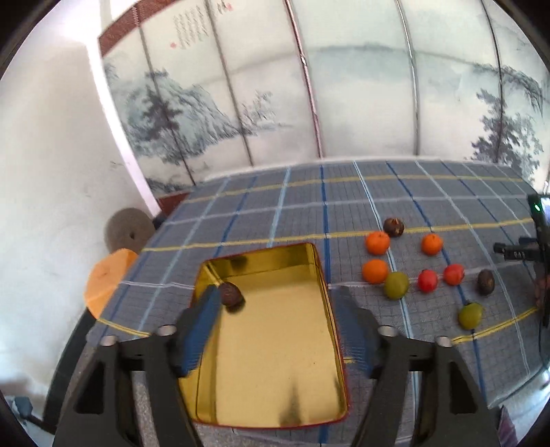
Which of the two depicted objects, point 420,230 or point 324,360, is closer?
point 324,360

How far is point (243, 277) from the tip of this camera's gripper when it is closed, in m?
0.210

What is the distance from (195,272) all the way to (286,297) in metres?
0.190

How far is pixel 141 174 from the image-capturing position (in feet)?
4.800

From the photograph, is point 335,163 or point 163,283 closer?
point 163,283

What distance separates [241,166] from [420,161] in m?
1.049

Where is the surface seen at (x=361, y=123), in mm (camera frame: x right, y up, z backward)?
(386, 494, -811)

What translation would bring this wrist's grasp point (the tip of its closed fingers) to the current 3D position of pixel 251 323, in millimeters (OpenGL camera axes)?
(-33, -91, -141)

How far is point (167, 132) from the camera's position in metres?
1.202

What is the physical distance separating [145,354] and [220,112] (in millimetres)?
1310

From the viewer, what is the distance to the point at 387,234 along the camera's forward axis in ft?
1.091

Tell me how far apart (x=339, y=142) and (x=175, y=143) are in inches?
42.04

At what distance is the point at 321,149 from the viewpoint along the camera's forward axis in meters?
0.942

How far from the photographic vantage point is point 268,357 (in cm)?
22.9

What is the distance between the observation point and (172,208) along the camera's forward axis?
1.663 m

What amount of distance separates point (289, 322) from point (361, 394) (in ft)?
0.441

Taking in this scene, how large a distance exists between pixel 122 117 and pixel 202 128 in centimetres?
75.4

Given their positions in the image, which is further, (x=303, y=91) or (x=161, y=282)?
(x=303, y=91)

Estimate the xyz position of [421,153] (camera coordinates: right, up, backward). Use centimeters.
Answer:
(71.4, 38.7, -80.5)

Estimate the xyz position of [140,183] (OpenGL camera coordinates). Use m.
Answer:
(-1.165, 0.420, -1.513)

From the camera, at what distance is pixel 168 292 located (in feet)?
1.145

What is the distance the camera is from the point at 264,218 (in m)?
0.468

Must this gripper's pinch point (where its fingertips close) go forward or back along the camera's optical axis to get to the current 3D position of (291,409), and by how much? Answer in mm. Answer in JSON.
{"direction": "forward", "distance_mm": 41}

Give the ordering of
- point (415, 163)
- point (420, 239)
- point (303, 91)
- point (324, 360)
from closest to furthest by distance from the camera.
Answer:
point (324, 360)
point (420, 239)
point (415, 163)
point (303, 91)

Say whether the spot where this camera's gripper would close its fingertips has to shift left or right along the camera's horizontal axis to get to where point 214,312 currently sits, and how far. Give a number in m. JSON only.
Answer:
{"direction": "left", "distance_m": 0.032}

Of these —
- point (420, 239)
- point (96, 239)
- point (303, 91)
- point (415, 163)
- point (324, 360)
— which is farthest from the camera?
point (96, 239)

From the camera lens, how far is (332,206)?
443mm
